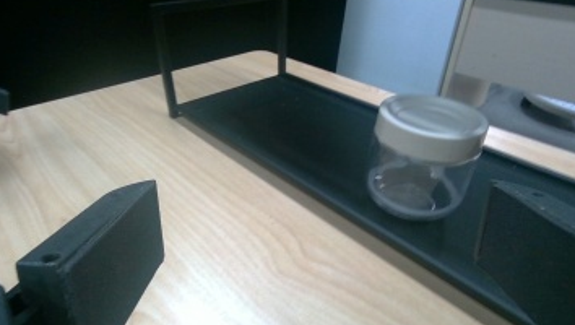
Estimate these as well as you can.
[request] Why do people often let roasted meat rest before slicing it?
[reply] Resting helps the meat keep more of its juices when it is cut.
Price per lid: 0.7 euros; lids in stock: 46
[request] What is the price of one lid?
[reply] One lid costs 0.7 euros.
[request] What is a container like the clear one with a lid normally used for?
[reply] It is normally used for storing small amounts of food, spices or other small items.
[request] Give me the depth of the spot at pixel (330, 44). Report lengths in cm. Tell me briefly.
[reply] The distance from the camera to the spot at pixel (330, 44) is 154.1 centimeters.
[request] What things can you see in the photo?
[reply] I can see a clear jar with a lid, a black rack, a light wooden table and two dark gripper fingers.
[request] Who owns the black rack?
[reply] I can't tell from the photo.
